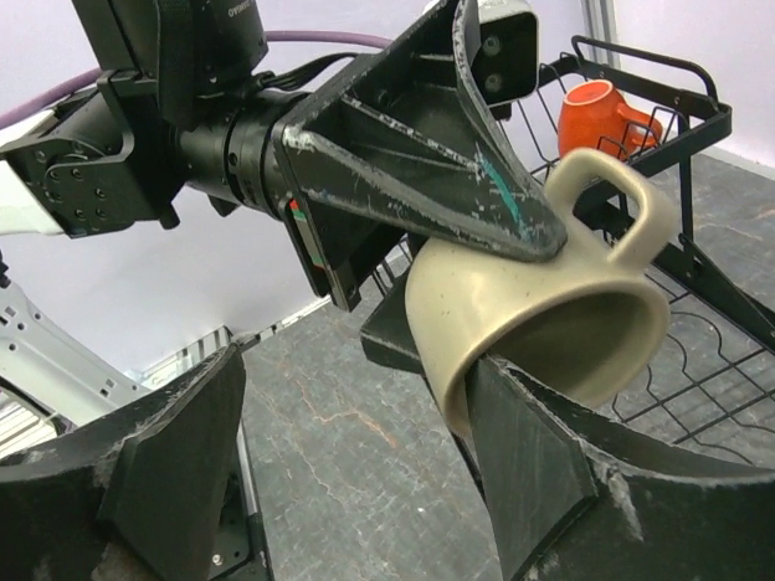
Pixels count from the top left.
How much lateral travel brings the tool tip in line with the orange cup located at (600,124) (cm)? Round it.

Right by 20 cm.

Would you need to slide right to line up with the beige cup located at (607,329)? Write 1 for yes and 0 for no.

1

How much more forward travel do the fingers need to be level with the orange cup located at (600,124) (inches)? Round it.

12 in.

